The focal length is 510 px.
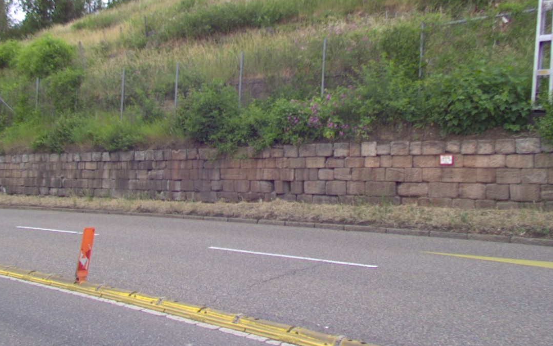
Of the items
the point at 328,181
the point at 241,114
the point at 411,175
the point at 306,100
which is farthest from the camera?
the point at 241,114

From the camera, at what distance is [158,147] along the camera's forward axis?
14.8 meters

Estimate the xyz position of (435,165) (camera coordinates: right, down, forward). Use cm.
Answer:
(319, -15, 1074)

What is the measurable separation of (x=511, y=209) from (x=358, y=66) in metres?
5.86

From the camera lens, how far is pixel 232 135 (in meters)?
13.4

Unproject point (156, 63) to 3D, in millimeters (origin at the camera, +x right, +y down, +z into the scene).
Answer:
(-4527, -3998, 18759)

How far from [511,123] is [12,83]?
23.0 m

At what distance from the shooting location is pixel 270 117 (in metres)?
13.2

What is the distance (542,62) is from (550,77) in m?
2.22

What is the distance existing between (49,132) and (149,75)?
4134mm

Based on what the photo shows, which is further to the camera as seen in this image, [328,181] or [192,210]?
[192,210]

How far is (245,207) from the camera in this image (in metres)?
13.0

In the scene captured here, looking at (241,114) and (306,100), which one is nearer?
(306,100)

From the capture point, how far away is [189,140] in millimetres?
14094

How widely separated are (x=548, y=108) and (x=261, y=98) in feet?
25.4

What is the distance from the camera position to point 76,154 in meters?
16.7

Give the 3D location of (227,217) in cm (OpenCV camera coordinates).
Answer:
(-124, 107, 1272)

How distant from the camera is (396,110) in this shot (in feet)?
37.4

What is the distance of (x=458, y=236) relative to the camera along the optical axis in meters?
9.70

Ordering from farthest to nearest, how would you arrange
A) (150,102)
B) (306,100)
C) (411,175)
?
(150,102) → (306,100) → (411,175)

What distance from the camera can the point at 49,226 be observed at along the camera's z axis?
12.6 metres

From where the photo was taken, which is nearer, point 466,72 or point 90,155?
point 466,72

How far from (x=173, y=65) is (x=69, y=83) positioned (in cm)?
392
